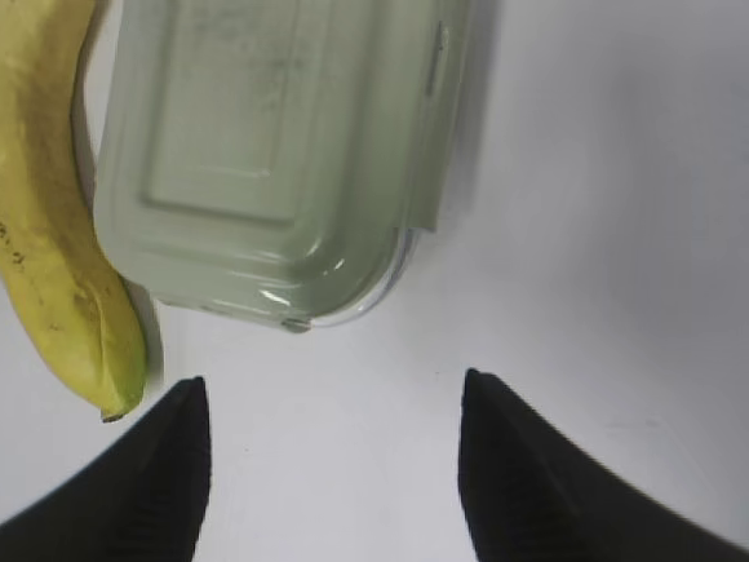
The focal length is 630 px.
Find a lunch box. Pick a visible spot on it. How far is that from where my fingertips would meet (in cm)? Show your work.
Where the fingertips would meet: at (332, 419), depth ≈ 12.1 cm
Lunch box: at (273, 144), depth ≈ 16.9 cm
Ahead = object depth - fingertip depth = 16.9 - 12.1 = 4.8 cm
Right of the fingertips ≈ -1.6 cm
Down from the fingertips ≈ -6.3 cm
Straight-line distance = sqrt(ahead^2 + right^2 + down^2) = sqrt(4.8^2 + (-1.6)^2 + (-6.3)^2) = 8.1 cm
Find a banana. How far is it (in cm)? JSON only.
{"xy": [32, 208], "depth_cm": 24.5}
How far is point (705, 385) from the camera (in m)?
0.17
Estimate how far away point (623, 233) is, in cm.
18.5
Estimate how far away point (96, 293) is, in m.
0.24
